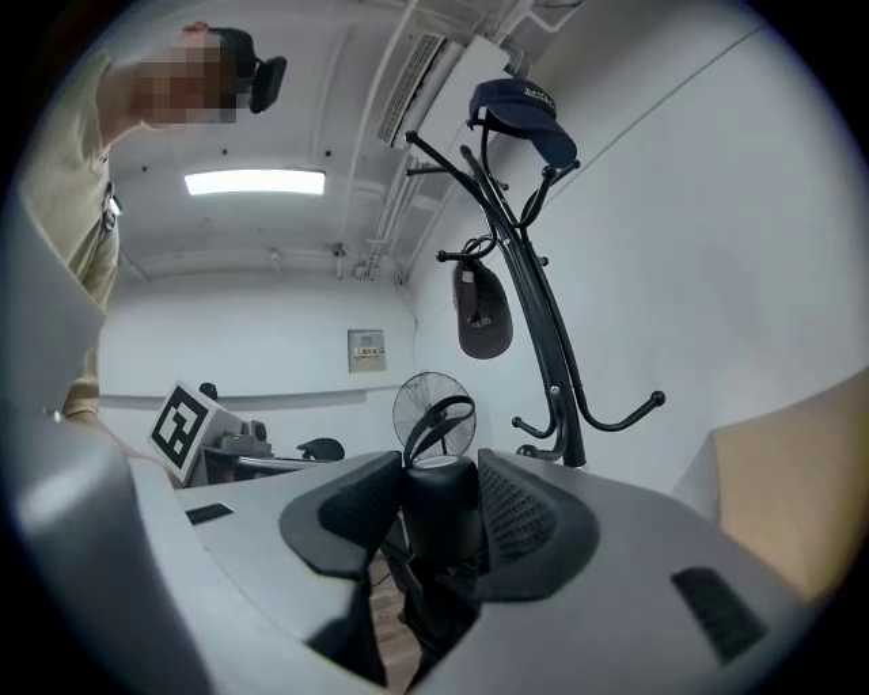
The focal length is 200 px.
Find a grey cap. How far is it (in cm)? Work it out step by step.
Pixel: (482, 314)
Edge pixels: (456, 312), (508, 305)
Apparent size = √((508 - 456)² + (312 - 305)²) = 52 px
True size ≈ 13.6 cm
Depth = focal length × true size / apparent size = 200 × 13.6 / 52 = 52.3 cm
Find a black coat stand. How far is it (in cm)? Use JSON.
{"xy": [537, 314], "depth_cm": 28.4}
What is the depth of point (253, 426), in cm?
15.8
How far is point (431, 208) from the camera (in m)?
2.149
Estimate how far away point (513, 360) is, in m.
1.403
